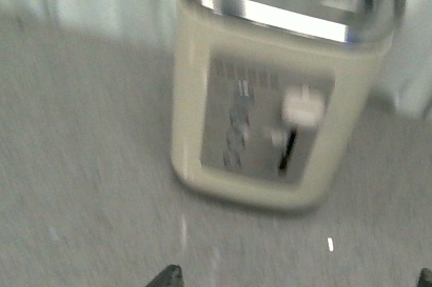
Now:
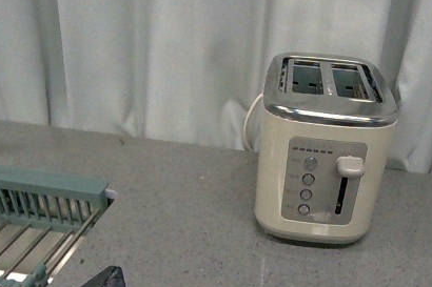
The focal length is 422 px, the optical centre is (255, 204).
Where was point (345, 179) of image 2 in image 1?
[294, 122]
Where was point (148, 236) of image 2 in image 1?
[13, 170]
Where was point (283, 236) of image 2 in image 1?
[204, 192]
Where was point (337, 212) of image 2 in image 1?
[282, 168]
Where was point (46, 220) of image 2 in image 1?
out of view
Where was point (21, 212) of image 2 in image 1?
out of view
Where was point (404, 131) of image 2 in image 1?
[401, 56]
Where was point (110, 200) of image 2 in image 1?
out of view
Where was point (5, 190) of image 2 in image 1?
out of view
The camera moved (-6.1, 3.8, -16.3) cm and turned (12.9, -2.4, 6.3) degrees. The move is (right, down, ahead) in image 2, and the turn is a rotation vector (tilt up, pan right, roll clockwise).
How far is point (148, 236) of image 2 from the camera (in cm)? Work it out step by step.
In image 1: (13, 170)
Lens distortion: small
Corrected for the turn = (13, 170) rotated by (-12.9, 2.4, -6.3) degrees = (36, 291)
Disparity in x = 36 − 148 = -112 px
Pixels from centre = 36 − 255 = -219 px
Depth = (focal length × move right − pixels from centre × move ahead) / disparity = (422 × (-6.1) − (-219) × (-16.3)) / (-112) = (-2574.2 − 3569.7) / (-112) = -6143.9 / (-112) = 54.9 cm
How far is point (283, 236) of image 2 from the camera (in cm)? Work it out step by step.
In image 1: (204, 192)
Lens distortion: small
Corrected for the turn = (204, 192) rotated by (-12.9, 2.4, -6.3) degrees = (225, 293)
Disparity in x = 225 − 283 = -58 px
Pixels from centre = 225 − 255 = -30 px
Depth = (focal length × move right − pixels from centre × move ahead) / disparity = (422 × (-6.1) − (-30) × (-16.3)) / (-58) = (-2574.2 − 489) / (-58) = -3063.2 / (-58) = 52.8 cm
